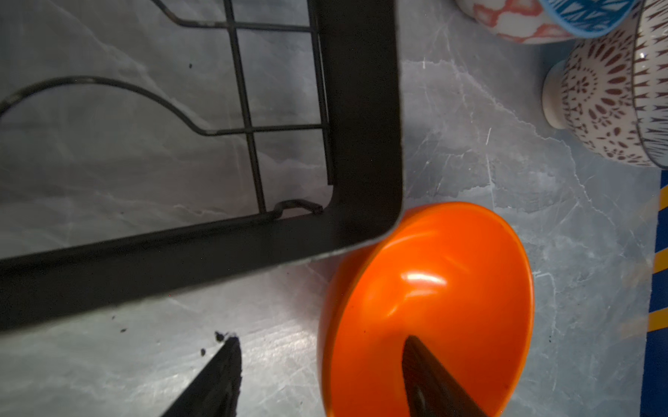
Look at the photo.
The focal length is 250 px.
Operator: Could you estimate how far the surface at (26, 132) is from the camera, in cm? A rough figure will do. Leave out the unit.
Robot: 9
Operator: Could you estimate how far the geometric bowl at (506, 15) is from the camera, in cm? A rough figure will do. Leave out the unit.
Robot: 12
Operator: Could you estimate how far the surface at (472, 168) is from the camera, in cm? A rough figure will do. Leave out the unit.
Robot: 18
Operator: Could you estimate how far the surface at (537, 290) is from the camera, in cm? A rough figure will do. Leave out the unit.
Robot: 23
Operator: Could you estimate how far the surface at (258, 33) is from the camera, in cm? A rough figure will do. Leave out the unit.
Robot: 12
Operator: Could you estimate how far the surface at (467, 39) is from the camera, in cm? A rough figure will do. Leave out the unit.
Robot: 17
